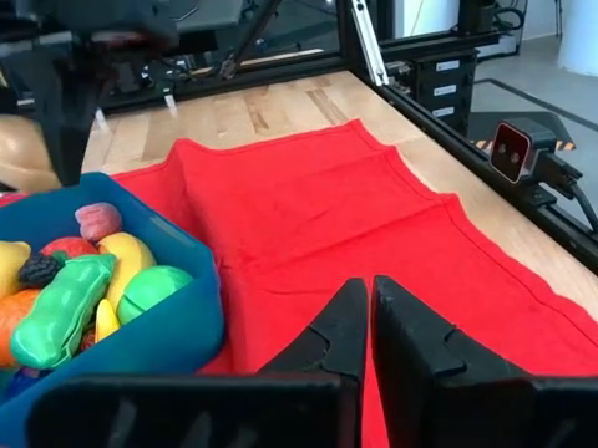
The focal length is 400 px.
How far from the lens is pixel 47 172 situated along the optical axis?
256 mm

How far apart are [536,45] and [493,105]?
146.0 centimetres

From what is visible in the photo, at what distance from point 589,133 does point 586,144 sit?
0.154m

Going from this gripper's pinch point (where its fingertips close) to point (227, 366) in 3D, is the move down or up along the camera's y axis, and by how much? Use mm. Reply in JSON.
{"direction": "down", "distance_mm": 65}

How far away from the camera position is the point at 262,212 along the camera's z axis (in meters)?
0.376

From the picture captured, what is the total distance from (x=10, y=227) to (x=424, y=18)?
124.33 inches

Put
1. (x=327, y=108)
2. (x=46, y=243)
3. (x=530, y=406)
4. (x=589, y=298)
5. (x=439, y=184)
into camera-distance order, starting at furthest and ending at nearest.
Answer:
(x=327, y=108) → (x=439, y=184) → (x=46, y=243) → (x=589, y=298) → (x=530, y=406)

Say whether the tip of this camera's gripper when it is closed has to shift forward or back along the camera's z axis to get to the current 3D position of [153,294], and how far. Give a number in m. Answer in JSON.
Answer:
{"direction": "forward", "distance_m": 0.129}

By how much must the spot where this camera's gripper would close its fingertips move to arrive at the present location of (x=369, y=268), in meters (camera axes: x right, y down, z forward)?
(0.033, 0.012, 0.186)

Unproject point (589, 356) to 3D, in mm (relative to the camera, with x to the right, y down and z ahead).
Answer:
(161, 74, 209)

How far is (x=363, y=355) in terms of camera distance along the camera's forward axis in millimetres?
65

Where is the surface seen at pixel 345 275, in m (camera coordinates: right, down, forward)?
(0.034, 0.038, 0.292)

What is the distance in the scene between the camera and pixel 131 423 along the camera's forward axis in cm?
3.7

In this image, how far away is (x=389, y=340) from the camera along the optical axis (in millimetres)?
81

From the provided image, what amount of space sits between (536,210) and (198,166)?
0.340m

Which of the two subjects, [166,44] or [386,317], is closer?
[386,317]

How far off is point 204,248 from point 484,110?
2.721m

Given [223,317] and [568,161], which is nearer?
[223,317]

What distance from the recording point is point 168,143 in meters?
0.536

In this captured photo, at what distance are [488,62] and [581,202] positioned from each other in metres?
3.563

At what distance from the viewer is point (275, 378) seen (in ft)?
0.120

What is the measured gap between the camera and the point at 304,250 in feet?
1.052

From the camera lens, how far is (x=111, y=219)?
329 millimetres

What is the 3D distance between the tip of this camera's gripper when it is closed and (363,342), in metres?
0.040

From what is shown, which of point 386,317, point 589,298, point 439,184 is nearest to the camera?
point 386,317

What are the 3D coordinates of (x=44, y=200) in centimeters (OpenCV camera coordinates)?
(-19.3, -1.7, 32.2)
